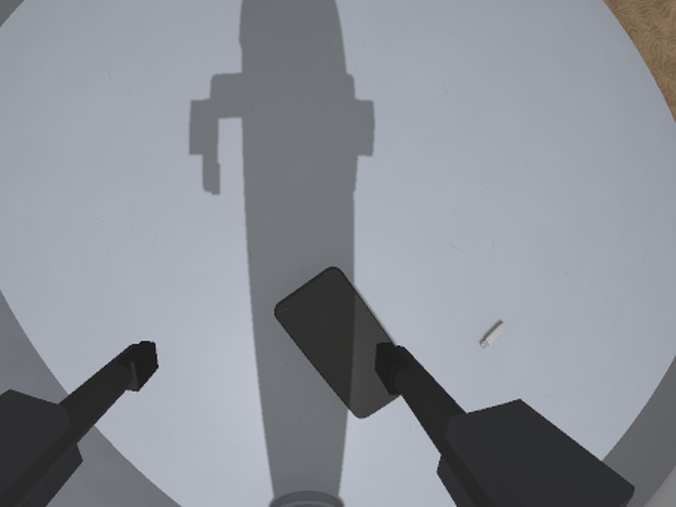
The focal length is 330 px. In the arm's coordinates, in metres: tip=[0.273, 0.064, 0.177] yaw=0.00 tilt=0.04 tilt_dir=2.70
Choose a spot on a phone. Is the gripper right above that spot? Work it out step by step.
Phone: at (338, 338)
Where the gripper would land: (282, 290)
Error right in the picture ≈ 0.049 m
Error up in the picture ≈ -0.043 m
Picture right, in the arm's axes = (cos(yaw), sin(yaw)) = (cos(0.00), sin(0.00)) = (1.000, 0.000)
Picture up, in the arm's axes = (-sin(yaw), cos(yaw)) = (0.000, 1.000)
Move = error right * picture right + error up * picture up = 0.049 * (1.000, 0.000) + (-0.043) * (0.000, 1.000) = (0.049, -0.043) m
Goal = tip + move = (0.273, 0.064) + (0.049, -0.043) = (0.322, 0.021) m
Length of the move = sqrt(0.049^2 + (-0.043)^2) = 0.065 m
Lined up (within 0.02 m)? 0.065 >= 0.02, so no
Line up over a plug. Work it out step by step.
Plug: at (492, 334)
Where the gripper would land: (282, 290)
Error right in the picture ≈ 0.208 m
Error up in the picture ≈ -0.054 m
Picture right, in the arm's axes = (cos(yaw), sin(yaw)) = (cos(0.00), sin(0.00)) = (1.000, 0.000)
Picture up, in the arm's axes = (-sin(yaw), cos(yaw)) = (0.000, 1.000)
Move = error right * picture right + error up * picture up = 0.208 * (1.000, 0.000) + (-0.054) * (0.000, 1.000) = (0.208, -0.054) m
Goal = tip + move = (0.273, 0.064) + (0.208, -0.054) = (0.481, 0.010) m
Length of the move = sqrt(0.208^2 + (-0.054)^2) = 0.215 m
Already lined up (within 0.02 m)? 0.215 >= 0.02, so no
